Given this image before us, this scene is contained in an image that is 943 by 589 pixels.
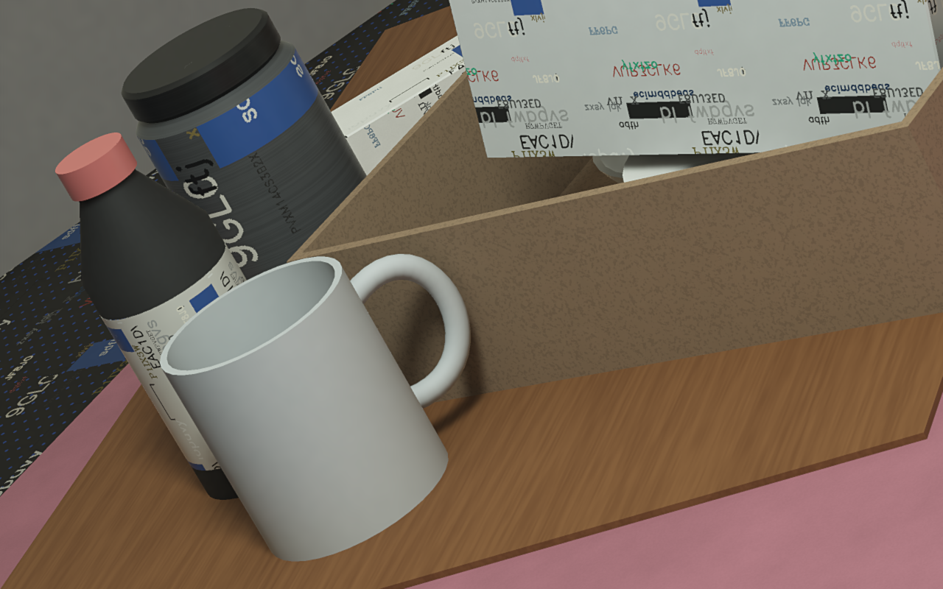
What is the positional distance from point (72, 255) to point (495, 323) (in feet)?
10.268

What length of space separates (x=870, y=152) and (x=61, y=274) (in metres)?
3.243

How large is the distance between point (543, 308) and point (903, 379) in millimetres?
180

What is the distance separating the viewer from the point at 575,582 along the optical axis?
124.7 centimetres

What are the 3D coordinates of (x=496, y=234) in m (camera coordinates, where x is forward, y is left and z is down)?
(1.372, -0.010, -0.023)

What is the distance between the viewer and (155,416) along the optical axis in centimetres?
158.3

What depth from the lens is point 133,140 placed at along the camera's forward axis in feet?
15.161

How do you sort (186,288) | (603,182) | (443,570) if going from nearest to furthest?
(443,570)
(186,288)
(603,182)

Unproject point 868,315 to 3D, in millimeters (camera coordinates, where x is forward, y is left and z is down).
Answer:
(1304, -144, 8)

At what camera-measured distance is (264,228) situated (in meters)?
1.495

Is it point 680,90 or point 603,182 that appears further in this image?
point 603,182

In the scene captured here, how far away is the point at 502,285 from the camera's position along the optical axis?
1.386 meters

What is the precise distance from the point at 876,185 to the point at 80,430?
0.488 m

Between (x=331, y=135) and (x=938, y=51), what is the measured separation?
306 mm

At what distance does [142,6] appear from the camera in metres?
4.607

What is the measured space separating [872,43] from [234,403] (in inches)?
10.70

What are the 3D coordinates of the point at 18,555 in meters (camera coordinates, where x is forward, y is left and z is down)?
(1.525, 0.193, 0.111)

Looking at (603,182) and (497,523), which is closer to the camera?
(497,523)

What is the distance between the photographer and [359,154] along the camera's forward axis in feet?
5.519

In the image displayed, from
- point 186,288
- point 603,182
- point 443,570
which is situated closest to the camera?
point 443,570

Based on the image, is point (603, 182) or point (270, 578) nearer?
point (270, 578)

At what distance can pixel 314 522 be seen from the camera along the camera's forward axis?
135.5 centimetres

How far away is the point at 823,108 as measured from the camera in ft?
4.405
